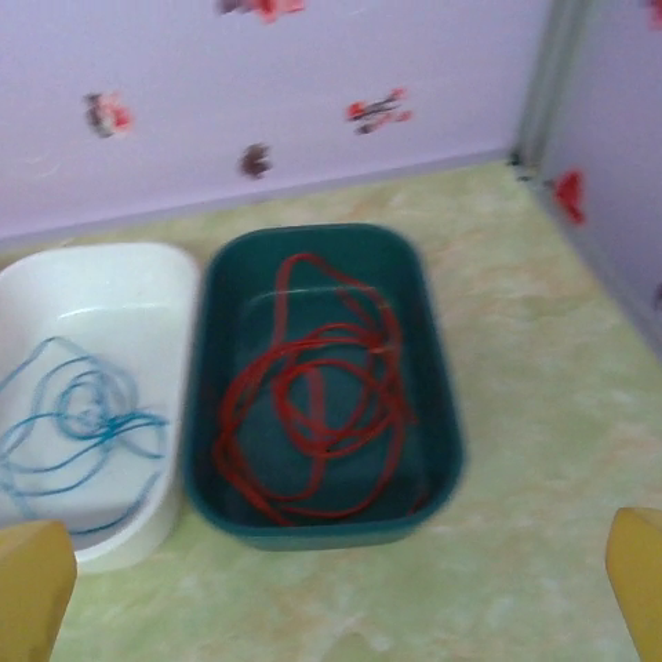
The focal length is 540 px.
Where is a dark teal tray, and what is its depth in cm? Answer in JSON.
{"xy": [235, 324], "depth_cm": 44.0}
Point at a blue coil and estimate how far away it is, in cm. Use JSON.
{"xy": [102, 428], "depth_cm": 39.3}
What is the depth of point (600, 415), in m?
0.388
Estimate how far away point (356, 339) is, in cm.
43.2
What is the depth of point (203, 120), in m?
0.520
